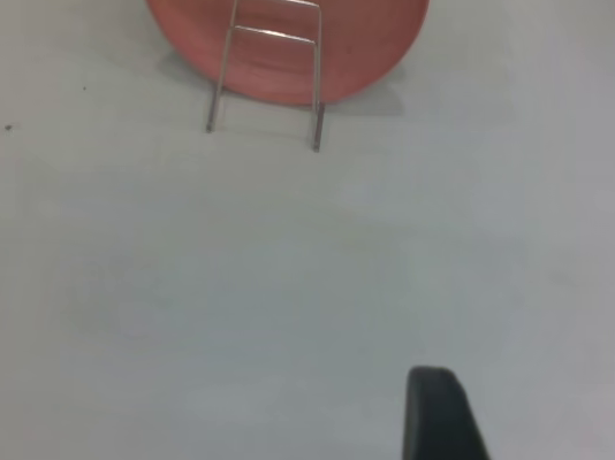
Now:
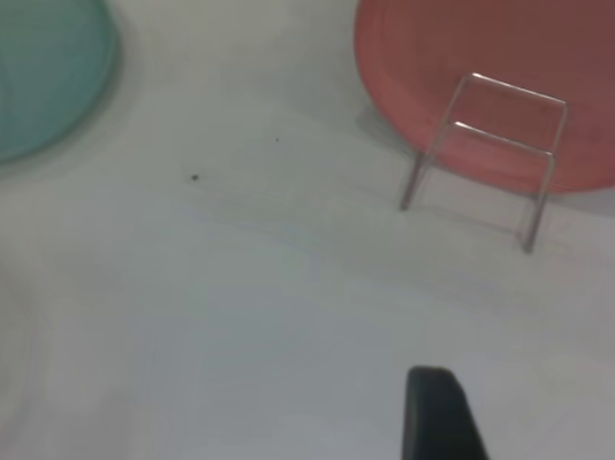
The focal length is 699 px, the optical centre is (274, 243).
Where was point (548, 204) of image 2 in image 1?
[326, 113]
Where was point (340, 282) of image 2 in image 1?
[163, 196]
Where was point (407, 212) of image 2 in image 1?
[213, 133]
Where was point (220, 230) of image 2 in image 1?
[43, 168]
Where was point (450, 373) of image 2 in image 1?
[269, 251]
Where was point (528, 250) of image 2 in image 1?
[315, 148]
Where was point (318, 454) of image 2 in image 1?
[166, 335]
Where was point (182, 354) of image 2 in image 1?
[23, 277]
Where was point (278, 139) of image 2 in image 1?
[86, 88]
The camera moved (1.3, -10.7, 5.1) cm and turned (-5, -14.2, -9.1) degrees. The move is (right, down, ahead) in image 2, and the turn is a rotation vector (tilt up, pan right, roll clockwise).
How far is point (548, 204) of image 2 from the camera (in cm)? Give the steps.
Match in image 1: (326, 113)
Lens distortion: small
Without the rotation = (326, 113) rotated by (5, 14.2, 9.1) degrees = (537, 65)
Disparity in y = 65 - 204 = -139 px
Pixels from centre = 65 - 243 = -178 px
Depth = (focal length * move down - pixels from centre * move ahead) / disparity = (699 * (-10.7) - (-178) * 5.1) / (-139) = (-7479.3 - (-907.8)) / (-139) = -6571.5 / (-139) = 47.3 cm
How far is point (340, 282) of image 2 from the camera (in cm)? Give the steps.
Match in image 1: (163, 196)
Lens distortion: small
Without the rotation = (163, 196) rotated by (5, 14.2, 9.1) degrees = (350, 131)
Disparity in y = 131 - 282 = -151 px
Pixels from centre = 131 - 243 = -112 px
Depth = (focal length * move down - pixels from centre * move ahead) / disparity = (699 * (-10.7) - (-112) * 5.1) / (-151) = (-7479.3 - (-571.2)) / (-151) = -6908.1 / (-151) = 45.7 cm
